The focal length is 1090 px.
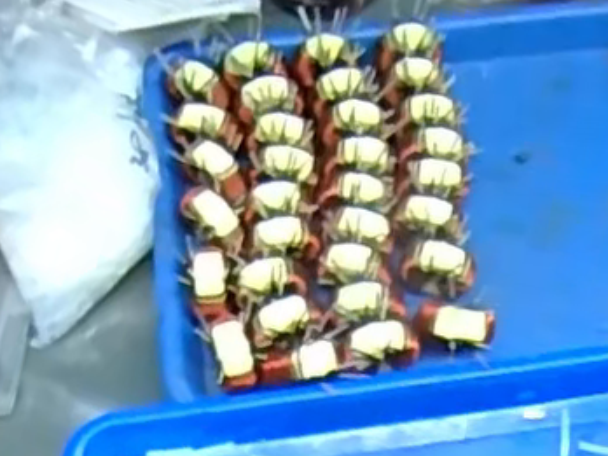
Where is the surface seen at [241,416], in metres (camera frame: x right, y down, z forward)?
(-0.033, 0.100, 0.574)

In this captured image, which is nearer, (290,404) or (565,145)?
(290,404)

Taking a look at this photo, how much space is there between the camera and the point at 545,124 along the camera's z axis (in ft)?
2.231

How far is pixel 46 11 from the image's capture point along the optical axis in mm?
628

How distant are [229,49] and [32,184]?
145mm

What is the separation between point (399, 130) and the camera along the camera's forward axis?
65.1 centimetres

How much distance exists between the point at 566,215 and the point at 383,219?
0.124 metres

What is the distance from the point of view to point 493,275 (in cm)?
62.6

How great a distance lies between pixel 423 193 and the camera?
614 millimetres

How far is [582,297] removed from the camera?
625 mm

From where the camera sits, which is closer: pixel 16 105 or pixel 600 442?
pixel 600 442

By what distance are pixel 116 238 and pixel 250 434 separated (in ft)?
0.436

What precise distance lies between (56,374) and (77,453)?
0.241 ft

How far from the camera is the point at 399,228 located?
61.5 centimetres

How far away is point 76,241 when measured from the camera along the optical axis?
60.4 centimetres

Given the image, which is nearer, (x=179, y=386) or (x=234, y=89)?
(x=179, y=386)

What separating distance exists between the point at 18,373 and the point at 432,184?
251mm

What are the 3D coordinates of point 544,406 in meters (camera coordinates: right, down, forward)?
(0.130, 0.096, 0.579)

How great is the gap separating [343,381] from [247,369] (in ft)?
0.168

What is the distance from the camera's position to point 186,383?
58.1cm

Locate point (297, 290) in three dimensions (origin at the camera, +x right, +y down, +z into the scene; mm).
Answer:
(-3, 35, 595)
